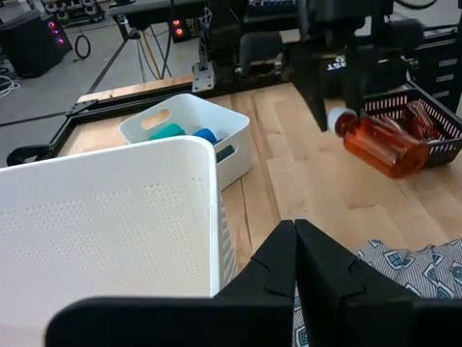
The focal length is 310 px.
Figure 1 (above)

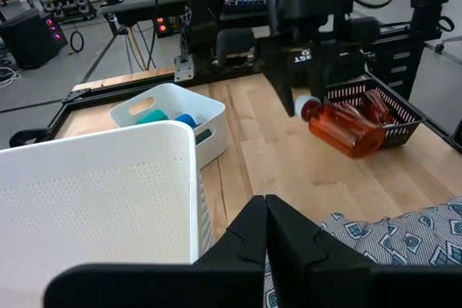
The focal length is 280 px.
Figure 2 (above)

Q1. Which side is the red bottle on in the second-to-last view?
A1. right

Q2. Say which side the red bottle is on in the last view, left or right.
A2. right

